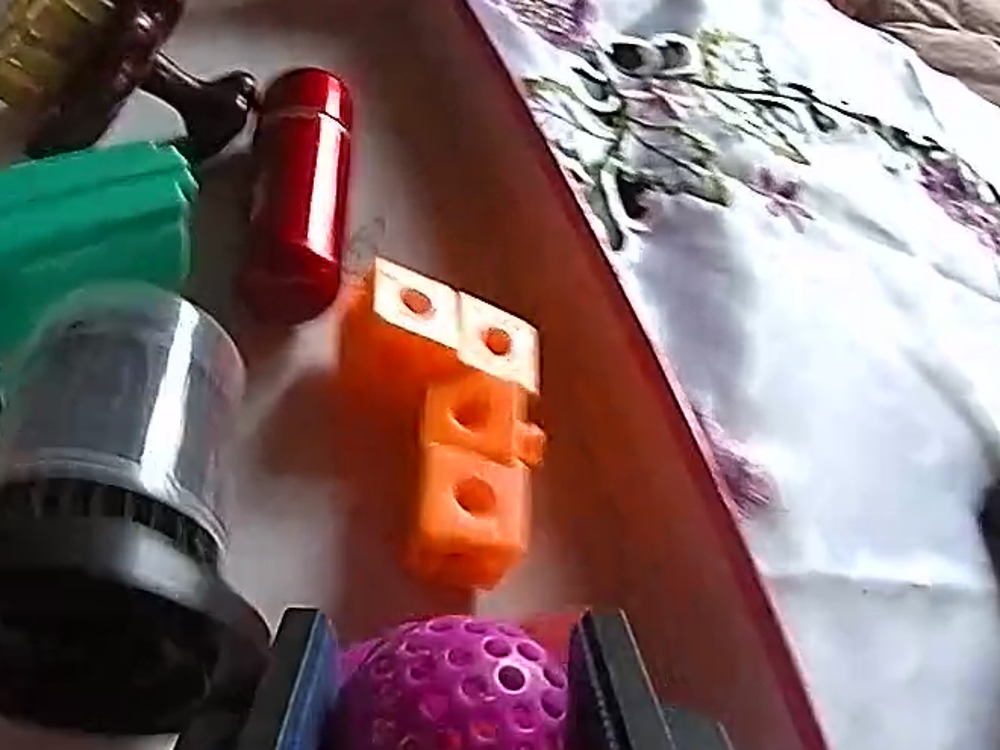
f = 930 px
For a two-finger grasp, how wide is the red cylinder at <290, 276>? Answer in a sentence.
The estimated width of the red cylinder at <290, 276> is 2.2cm.
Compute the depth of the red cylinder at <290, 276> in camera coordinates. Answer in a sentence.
The red cylinder at <290, 276> has a depth from the camera of 19.6cm.
